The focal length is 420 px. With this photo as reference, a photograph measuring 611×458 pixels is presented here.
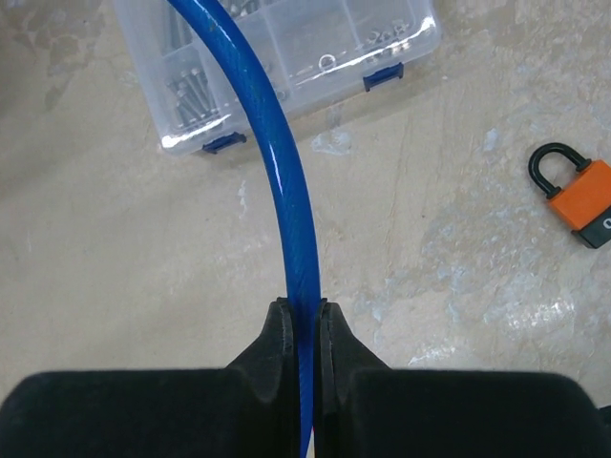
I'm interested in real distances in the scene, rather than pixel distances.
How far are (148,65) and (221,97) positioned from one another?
0.061 metres

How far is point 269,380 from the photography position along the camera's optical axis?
78 millimetres

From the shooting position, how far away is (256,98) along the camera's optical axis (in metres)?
0.130

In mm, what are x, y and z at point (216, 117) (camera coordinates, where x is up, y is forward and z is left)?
(76, 287, 61)

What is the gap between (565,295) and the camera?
285mm

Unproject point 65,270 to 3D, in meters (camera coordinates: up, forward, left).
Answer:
(-0.037, 0.365, 0.210)

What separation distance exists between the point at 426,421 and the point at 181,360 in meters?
0.349

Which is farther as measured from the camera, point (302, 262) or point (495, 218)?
point (495, 218)

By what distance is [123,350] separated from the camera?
358 millimetres

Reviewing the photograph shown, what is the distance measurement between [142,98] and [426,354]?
30.2 centimetres

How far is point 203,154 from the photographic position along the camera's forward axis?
333 mm

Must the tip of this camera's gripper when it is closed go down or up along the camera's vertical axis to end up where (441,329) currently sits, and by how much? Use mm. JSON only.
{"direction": "down", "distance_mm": 47}

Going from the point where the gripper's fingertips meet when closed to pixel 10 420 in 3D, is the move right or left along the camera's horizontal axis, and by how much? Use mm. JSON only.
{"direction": "left", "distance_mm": 24}

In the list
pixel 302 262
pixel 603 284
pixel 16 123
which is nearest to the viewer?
pixel 302 262

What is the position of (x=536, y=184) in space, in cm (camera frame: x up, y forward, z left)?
(3.1, 28.5, -16.1)

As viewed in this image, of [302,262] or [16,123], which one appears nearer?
[302,262]

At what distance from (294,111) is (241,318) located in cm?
16.7

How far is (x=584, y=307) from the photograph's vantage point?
0.929ft

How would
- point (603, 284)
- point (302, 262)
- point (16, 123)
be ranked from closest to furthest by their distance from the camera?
point (302, 262) → point (603, 284) → point (16, 123)

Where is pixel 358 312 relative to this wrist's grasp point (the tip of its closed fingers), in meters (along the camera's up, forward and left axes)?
(-0.036, 0.168, -0.039)

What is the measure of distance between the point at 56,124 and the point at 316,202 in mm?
236

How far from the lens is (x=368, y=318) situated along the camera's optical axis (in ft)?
1.031

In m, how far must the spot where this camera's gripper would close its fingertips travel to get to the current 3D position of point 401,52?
0.187

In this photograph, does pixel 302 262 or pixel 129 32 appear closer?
pixel 302 262

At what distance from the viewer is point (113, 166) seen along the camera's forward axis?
0.350 meters

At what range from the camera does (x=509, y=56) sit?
28.5 centimetres

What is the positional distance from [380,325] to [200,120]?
0.199m
